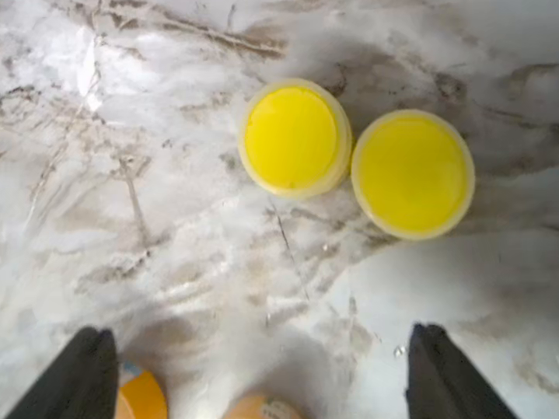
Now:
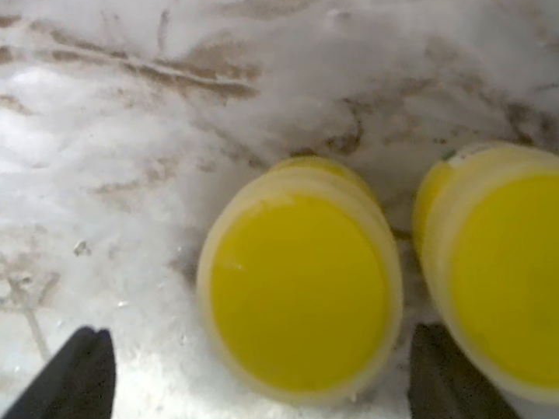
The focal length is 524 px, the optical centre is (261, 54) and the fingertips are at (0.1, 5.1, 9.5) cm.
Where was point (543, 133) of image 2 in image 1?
[456, 92]
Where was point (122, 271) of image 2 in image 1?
[190, 159]
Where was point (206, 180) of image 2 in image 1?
[246, 106]
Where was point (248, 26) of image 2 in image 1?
[283, 16]
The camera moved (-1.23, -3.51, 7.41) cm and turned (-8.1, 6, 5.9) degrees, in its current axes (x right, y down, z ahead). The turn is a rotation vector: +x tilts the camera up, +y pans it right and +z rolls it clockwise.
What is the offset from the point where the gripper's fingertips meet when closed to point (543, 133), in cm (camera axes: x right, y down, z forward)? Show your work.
In image 1: (456, 92)
Lens distortion: small
With the camera's turn undone = (456, 92) rotated by (8.1, -6, -5.9) degrees = (395, 1)
Shift in x = 395 - 543 = -148 px
Pixels from centre = 395 - 261 = 134 px
Depth = (focal length × move right - pixels from centre × move ahead) / shift = (524 × (-1.23) - 134 × 7.41) / (-148) = (-644.52 - 992.94) / (-148) = -1637.46 / (-148) = 11.1 cm
Right of the camera = (x - centre x) × depth / focal length = (543 - 261) × 11.1 / 524 = 6.0 cm
Down from the camera = (y - centre y) × depth / focal length = (133 - 54) × 11.1 / 524 = 1.7 cm
From the fingertips = (right, down, depth) - fingertips = (6.0, 1.7, 11.1) - (0.1, 5.1, 9.5) = (5.9, -3.4, 1.6) cm
Is that point where the fingertips would close? no
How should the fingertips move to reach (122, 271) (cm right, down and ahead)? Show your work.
In image 1: (190, 159)
Lens distortion: small
With the camera's turn undone = (190, 159) rotated by (8.1, -6, -5.9) degrees = (143, 94)
Shift in y = 94 - 271 = -177 px
Pixels from centre = 94 - 54 = 40 px
Depth = (focal length × move down - pixels from centre × move ahead) / shift = (524 × (-3.51) - 40 × 7.41) / (-177) = (-1839.24 - 296.4) / (-177) = -2135.64 / (-177) = 12.1 cm
Right of the camera ≈ -3.2 cm
Down from the camera ≈ 4.7 cm
From the fingertips = (right, down, depth) - fingertips = (-3.2, 4.7, 12.1) - (0.1, 5.1, 9.5) = (-3.3, -0.4, 2.6) cm
Is that point where the fingertips would close? no
